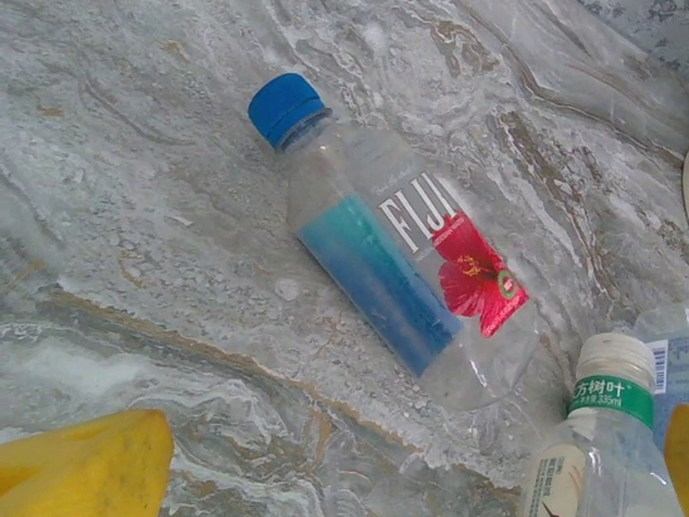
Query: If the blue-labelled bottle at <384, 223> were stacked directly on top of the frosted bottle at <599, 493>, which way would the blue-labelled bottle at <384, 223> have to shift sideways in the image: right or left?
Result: right
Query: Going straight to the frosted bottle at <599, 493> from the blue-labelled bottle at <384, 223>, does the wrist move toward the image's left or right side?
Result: right
